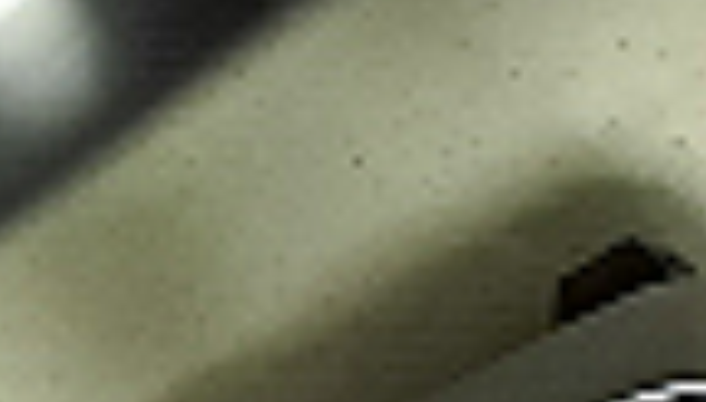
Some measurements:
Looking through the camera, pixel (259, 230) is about 621 millimeters away.
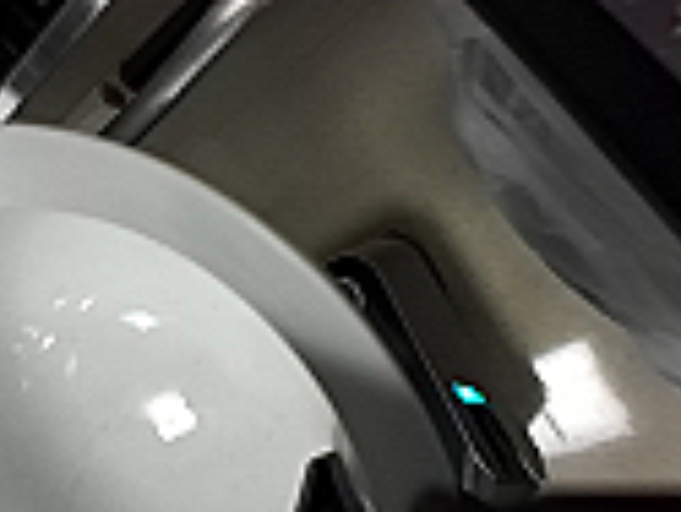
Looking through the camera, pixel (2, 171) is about 118 millimeters away.
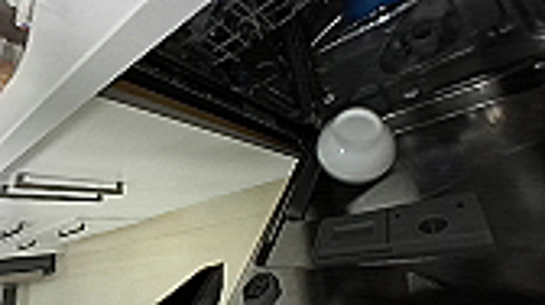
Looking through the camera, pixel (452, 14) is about 733 millimeters away.
